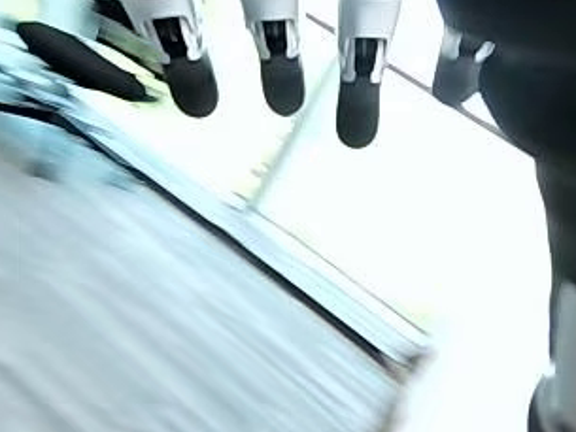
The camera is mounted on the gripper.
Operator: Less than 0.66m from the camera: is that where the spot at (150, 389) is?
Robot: nope
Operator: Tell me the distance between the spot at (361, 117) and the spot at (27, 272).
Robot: 1.31m
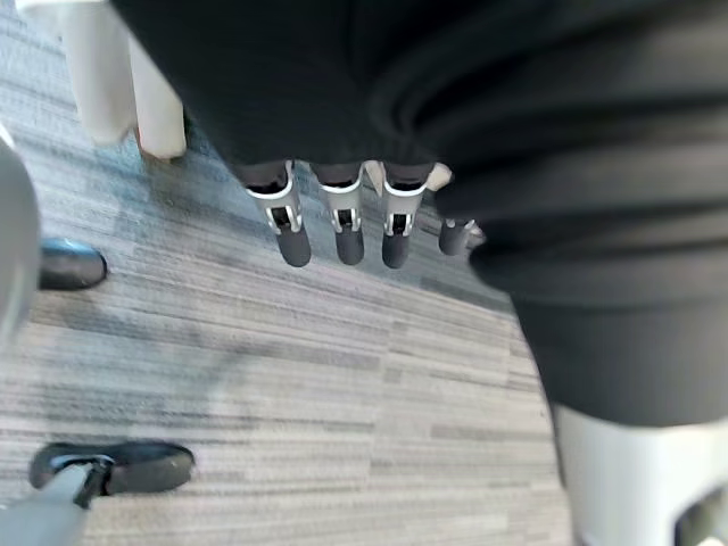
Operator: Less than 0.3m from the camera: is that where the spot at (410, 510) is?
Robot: nope
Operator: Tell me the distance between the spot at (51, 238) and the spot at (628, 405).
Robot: 0.62m
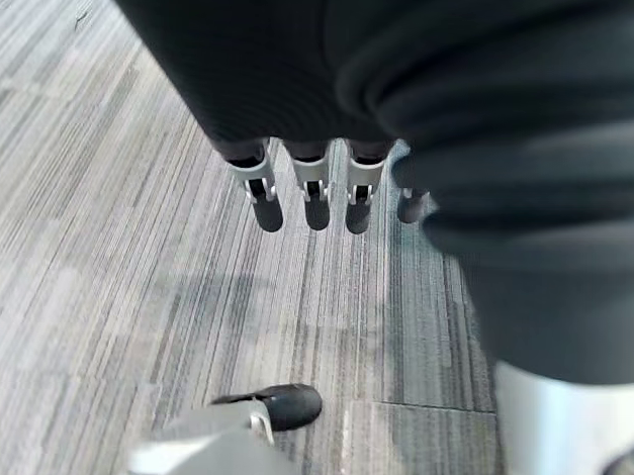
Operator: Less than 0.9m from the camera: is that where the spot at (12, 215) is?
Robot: yep
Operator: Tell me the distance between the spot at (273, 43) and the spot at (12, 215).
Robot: 0.74m
